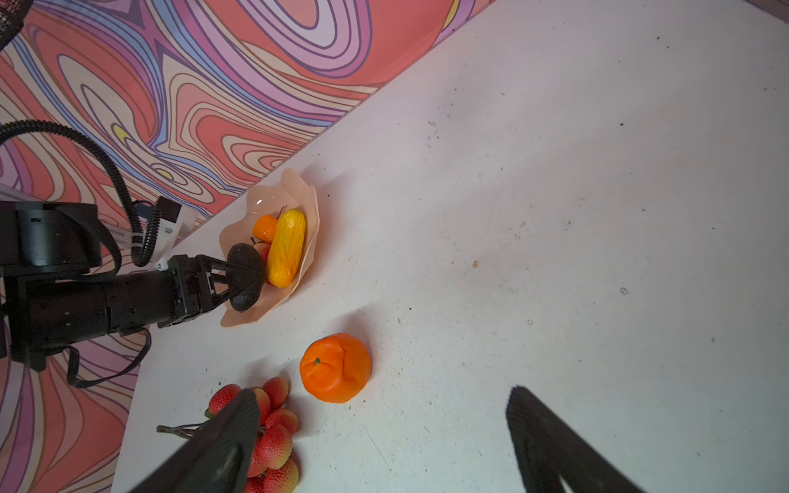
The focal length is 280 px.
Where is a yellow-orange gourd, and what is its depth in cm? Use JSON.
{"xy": [291, 224], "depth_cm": 45.4}
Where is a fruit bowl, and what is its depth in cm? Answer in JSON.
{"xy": [291, 194], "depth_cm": 49.3}
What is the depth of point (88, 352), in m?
0.637
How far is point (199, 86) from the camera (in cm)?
52.2
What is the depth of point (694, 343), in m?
0.207
